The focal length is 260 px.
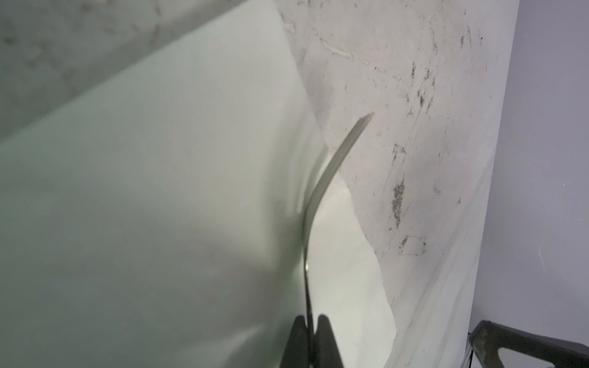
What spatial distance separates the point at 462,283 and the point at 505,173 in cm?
21.1

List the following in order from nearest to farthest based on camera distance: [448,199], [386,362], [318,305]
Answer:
[318,305] → [386,362] → [448,199]

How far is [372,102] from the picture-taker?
4.67 inches

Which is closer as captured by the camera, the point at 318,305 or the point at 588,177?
the point at 318,305

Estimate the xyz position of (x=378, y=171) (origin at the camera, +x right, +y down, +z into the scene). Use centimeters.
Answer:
(4.4, -0.6, 13.1)

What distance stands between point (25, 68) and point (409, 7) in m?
0.15

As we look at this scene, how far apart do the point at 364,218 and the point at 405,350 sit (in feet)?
0.47

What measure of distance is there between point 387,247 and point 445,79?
12.4 cm

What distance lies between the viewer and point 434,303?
9.88 inches

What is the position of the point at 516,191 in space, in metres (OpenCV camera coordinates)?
(0.380, 0.012, 0.415)

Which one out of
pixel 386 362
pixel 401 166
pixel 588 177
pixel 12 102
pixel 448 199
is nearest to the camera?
pixel 12 102

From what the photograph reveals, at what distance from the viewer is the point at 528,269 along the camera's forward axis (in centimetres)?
41.9

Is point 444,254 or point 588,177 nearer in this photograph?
point 444,254

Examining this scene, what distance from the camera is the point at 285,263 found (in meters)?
0.09

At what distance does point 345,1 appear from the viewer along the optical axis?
96 mm

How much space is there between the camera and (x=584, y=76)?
35.3 centimetres

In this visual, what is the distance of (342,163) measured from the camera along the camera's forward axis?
10.9cm

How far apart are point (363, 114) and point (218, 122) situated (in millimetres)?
71

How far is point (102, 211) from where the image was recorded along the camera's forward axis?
0.180ft

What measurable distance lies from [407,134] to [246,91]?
0.369ft

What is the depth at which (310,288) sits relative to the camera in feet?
0.34

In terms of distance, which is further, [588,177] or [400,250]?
[588,177]

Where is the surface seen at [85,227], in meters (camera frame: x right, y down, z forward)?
(-0.040, 0.008, 0.053)
